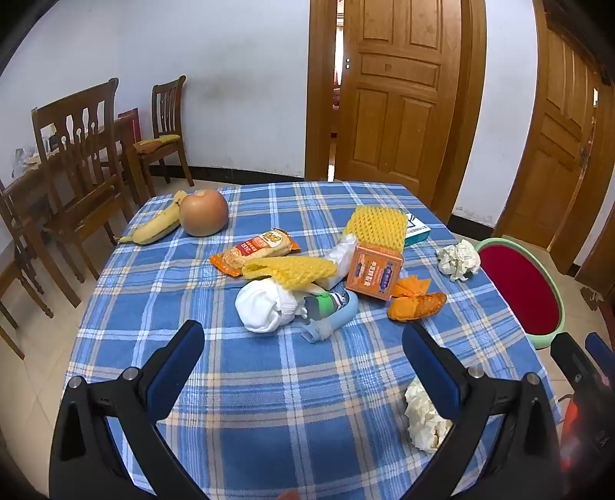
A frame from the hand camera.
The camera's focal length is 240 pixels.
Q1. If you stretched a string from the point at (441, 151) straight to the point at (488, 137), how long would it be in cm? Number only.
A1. 36.5

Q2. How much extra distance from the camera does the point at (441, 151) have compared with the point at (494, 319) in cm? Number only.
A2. 101.0

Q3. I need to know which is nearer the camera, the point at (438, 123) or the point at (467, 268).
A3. point at (467, 268)

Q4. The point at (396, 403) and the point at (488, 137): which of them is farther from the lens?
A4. point at (488, 137)

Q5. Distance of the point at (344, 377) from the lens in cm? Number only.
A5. 18.1

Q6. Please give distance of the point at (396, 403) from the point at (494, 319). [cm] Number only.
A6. 17.6

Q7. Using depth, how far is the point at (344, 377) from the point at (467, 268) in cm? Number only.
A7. 21.0

